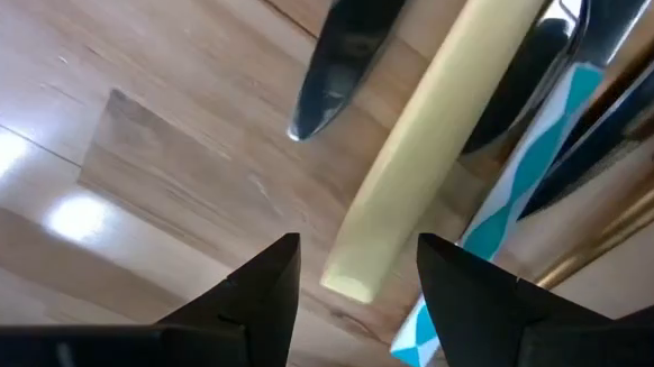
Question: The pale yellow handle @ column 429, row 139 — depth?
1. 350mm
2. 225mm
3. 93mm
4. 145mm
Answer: 3. 93mm

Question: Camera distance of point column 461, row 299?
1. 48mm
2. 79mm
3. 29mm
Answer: 2. 79mm

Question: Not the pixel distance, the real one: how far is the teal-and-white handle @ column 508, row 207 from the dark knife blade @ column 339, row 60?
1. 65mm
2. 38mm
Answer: 1. 65mm

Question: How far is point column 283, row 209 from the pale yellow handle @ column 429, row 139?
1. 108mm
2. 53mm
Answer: 2. 53mm

